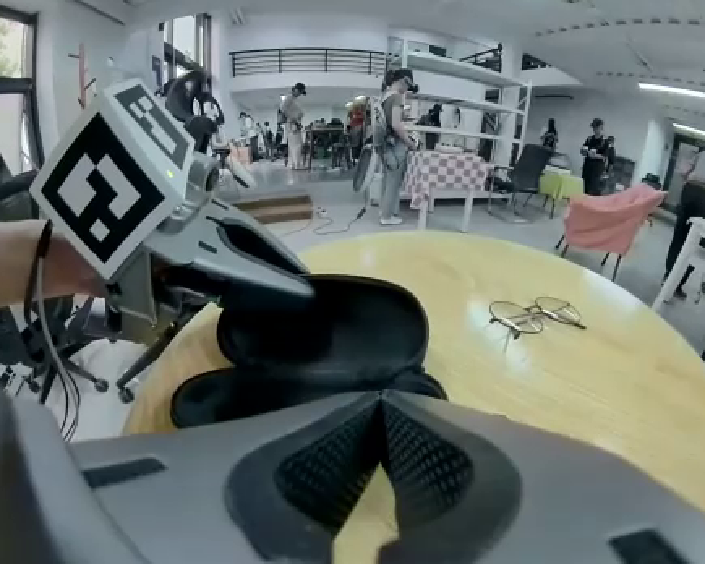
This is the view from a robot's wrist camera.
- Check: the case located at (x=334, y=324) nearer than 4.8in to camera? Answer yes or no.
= No
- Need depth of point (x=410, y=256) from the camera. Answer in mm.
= 347
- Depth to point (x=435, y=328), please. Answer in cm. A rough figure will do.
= 23
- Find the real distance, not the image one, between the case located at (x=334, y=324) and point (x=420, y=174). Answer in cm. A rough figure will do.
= 203
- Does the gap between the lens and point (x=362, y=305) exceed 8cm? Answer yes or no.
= Yes
